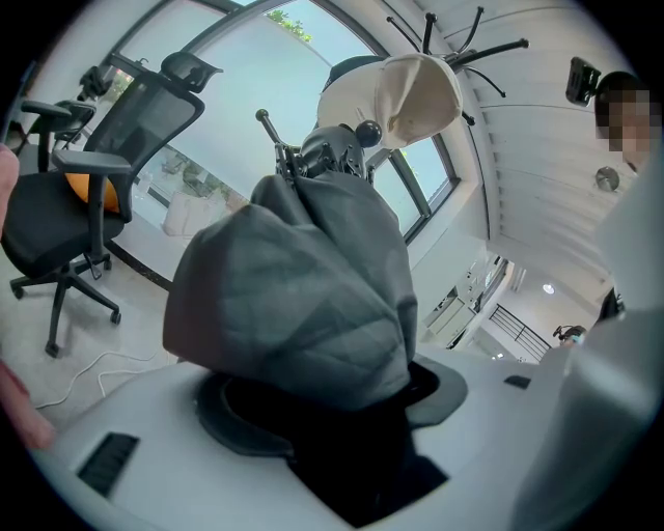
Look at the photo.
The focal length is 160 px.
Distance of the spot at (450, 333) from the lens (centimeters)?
About 114.2 cm.
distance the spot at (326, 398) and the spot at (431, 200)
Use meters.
About 2.074 m.
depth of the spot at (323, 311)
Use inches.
About 2.9 in.
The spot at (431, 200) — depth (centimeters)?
About 157.7 cm.
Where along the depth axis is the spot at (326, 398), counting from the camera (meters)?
About 0.065 m.
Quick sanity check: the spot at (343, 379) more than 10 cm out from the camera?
No.
